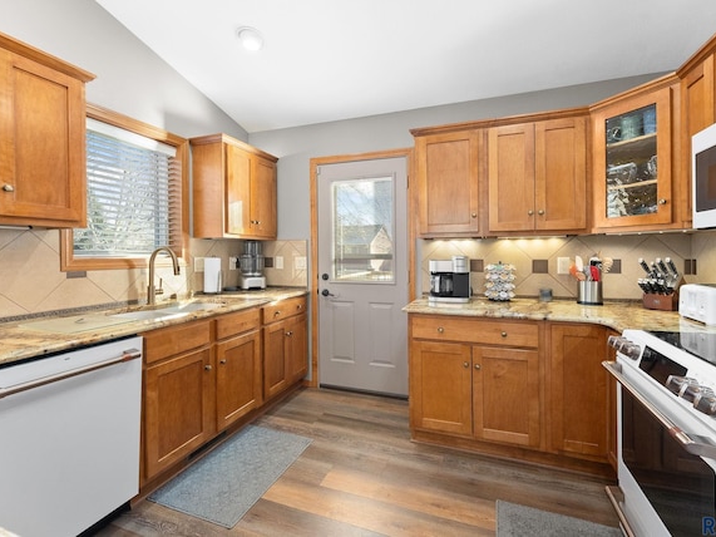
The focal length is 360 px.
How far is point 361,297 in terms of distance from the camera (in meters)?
3.40

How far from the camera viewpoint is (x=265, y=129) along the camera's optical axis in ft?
12.2

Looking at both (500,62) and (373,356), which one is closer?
(500,62)

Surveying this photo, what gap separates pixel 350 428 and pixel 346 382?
0.75 meters

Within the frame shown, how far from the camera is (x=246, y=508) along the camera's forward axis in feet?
6.09

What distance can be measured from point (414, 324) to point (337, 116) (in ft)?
6.92

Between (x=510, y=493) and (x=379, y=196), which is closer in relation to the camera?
(x=510, y=493)

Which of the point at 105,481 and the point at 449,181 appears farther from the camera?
the point at 449,181

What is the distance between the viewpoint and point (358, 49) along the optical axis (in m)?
2.57

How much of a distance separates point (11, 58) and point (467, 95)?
282 cm

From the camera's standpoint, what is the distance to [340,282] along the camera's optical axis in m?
3.48

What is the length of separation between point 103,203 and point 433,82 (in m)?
2.55

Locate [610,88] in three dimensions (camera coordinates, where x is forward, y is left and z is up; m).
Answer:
(2.63, -1.83, 1.31)

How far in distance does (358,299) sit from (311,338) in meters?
0.63

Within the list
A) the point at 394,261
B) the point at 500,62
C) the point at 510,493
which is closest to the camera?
the point at 510,493

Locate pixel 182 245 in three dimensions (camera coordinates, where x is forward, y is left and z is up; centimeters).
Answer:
(294, 143, 19)

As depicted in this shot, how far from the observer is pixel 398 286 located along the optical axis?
3.27 meters

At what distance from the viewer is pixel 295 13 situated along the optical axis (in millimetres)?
2285

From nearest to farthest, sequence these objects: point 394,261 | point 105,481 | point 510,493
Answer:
1. point 105,481
2. point 510,493
3. point 394,261

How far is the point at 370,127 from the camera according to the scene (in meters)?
3.35

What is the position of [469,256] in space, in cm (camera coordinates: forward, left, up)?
(299, -92, 10)

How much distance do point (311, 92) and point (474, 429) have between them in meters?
2.90

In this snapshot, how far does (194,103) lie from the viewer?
10.2 feet
